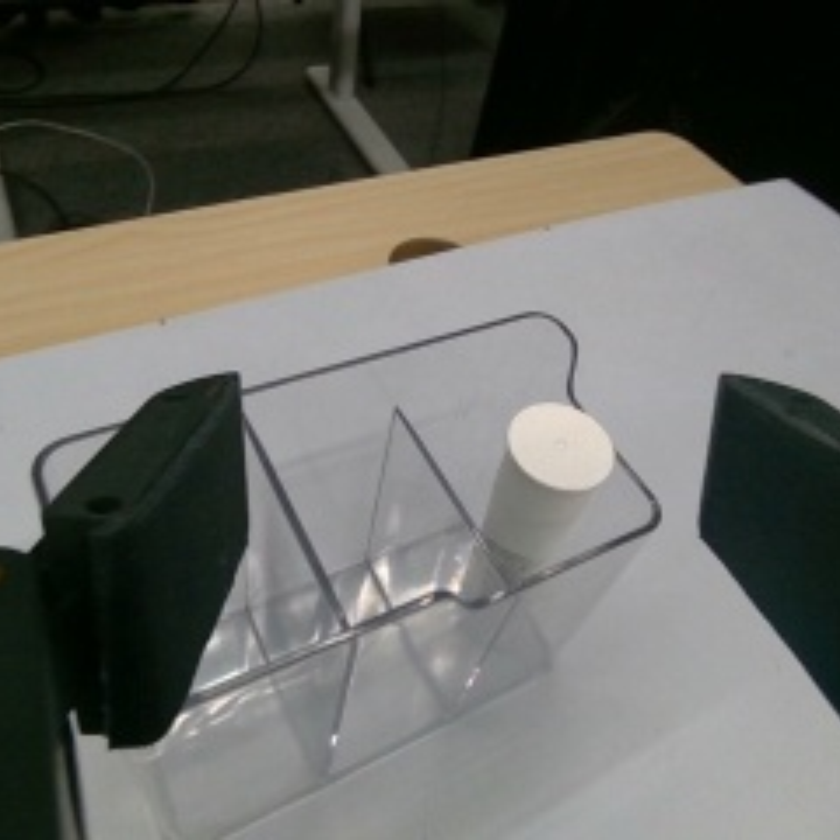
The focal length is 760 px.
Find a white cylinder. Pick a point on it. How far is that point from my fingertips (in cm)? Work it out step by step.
Where the fingertips would meet: pixel (495, 434), depth: about 11.2 cm
White cylinder: pixel (544, 481), depth: about 17.5 cm
Forward = object depth - fingertip depth = 17.5 - 11.2 = 6.3 cm
Right of the fingertips: about 1.7 cm
Down from the fingertips: about 1.2 cm
Straight-line distance = sqrt(forward^2 + right^2 + down^2) = sqrt(6.3^2 + 1.7^2 + 1.2^2) = 6.6 cm
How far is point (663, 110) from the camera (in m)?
1.20
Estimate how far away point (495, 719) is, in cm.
23.1
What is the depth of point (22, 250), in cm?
36.1
